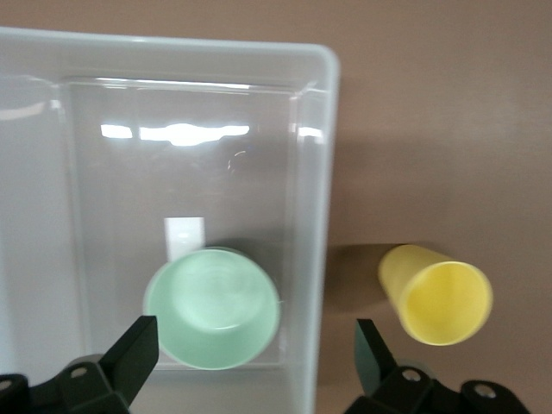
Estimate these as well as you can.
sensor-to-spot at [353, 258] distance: 35 cm.
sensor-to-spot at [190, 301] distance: 35 cm.
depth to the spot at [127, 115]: 31 cm.
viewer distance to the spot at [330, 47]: 31 cm.
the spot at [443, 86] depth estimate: 32 cm.
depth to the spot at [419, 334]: 29 cm.
